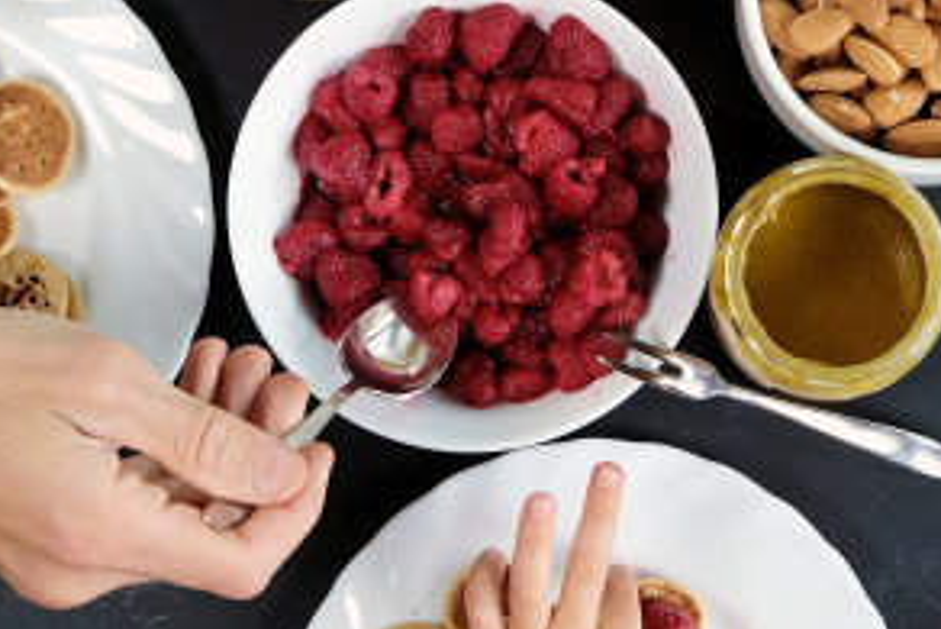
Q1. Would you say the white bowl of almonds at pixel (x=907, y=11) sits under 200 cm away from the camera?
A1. yep

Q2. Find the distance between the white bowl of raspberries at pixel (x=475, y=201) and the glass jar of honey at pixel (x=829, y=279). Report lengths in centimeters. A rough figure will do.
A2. 13

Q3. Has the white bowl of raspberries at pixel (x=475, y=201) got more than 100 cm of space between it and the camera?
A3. nope

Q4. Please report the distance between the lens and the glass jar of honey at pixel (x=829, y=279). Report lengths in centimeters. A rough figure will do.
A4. 77

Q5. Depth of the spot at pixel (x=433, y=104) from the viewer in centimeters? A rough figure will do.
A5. 77

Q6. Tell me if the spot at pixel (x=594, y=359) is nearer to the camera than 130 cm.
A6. yep

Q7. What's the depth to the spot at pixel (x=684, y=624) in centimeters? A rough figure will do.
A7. 79

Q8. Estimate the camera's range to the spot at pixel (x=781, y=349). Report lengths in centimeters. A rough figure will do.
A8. 75

